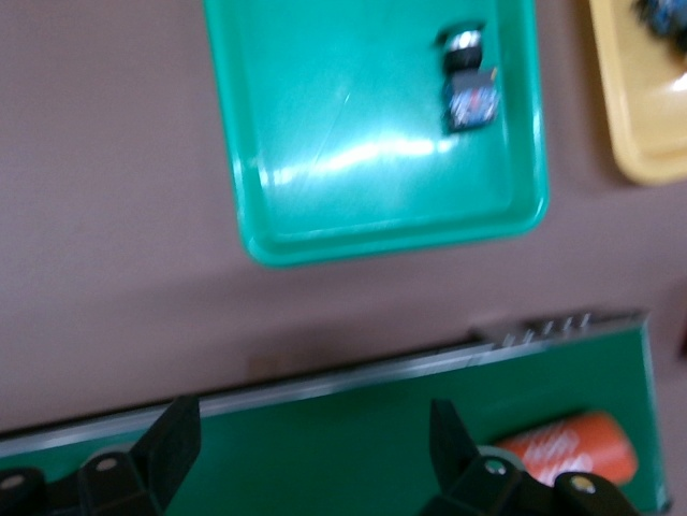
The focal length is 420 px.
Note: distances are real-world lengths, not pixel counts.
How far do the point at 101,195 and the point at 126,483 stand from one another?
318 millimetres

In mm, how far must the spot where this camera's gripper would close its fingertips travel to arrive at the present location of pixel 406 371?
155

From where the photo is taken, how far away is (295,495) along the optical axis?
0.313 m

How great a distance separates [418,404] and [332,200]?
0.583 ft

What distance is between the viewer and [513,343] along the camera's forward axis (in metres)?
0.310

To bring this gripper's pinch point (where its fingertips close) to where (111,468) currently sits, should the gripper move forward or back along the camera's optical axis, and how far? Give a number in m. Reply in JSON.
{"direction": "back", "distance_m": 0.059}

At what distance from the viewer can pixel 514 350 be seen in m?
0.303

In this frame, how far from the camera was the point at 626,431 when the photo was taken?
315mm

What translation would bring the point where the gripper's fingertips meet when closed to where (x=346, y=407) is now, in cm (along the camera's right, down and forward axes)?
(1.1, 4.9, 14.1)

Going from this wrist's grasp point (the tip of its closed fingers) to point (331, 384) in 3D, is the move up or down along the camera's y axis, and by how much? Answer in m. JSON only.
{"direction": "down", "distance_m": 0.033}

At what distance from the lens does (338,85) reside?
0.345 m

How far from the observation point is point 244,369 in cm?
37.4

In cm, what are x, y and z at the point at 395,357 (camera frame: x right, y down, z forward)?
(4.4, 8.8, 37.3)

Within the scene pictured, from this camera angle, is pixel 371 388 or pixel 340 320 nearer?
pixel 371 388

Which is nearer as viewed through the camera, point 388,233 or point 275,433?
point 275,433

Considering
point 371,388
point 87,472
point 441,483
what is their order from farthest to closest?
point 371,388 → point 441,483 → point 87,472

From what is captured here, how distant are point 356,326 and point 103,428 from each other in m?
0.213

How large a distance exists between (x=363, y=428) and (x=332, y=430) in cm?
2.3

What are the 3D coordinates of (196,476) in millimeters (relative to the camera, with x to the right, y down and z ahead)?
(-113, 164, 311)

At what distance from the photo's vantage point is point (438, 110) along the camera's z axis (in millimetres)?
349

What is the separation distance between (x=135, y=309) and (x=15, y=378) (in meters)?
0.131

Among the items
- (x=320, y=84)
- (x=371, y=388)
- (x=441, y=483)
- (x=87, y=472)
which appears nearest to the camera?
(x=87, y=472)

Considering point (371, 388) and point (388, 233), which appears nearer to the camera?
point (371, 388)

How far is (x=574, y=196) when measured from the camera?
14.07 inches

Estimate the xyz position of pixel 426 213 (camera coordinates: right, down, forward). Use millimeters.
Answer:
(69, -40, 358)

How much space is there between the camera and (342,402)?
0.998 feet

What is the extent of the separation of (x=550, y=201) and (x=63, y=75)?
1.393 ft
